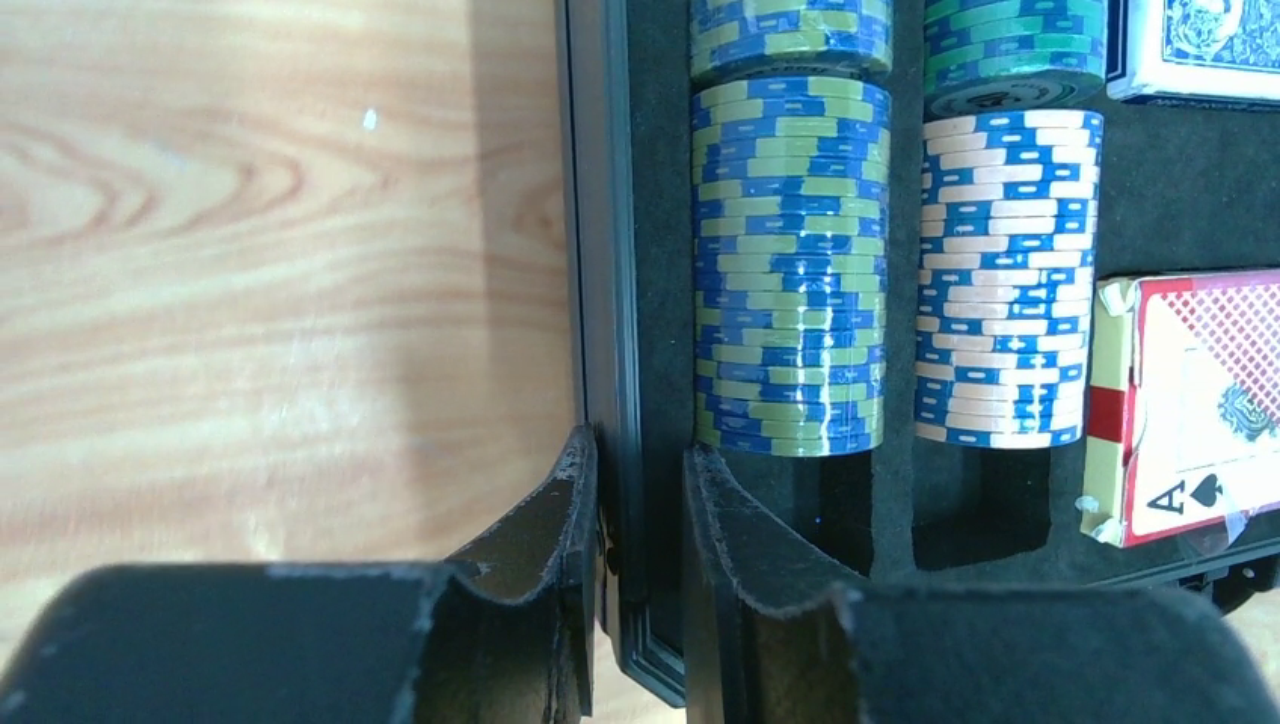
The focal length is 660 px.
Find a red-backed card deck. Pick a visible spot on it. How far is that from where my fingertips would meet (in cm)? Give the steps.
Where the fingertips would meet: pixel (645, 445), depth ≈ 14.9 cm
Red-backed card deck: pixel (1184, 380), depth ≈ 15.8 cm
Forward = object depth - fingertip depth = 15.8 - 14.9 = 0.9 cm
Right of the fingertips ≈ 13.1 cm
Down from the fingertips ≈ -1.4 cm
Distance = √(forward² + right² + down²) = √(0.9² + 13.1² + (-1.4)²) = 13.2 cm
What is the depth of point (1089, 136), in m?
0.14
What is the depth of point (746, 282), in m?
0.12
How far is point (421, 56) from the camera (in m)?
0.15
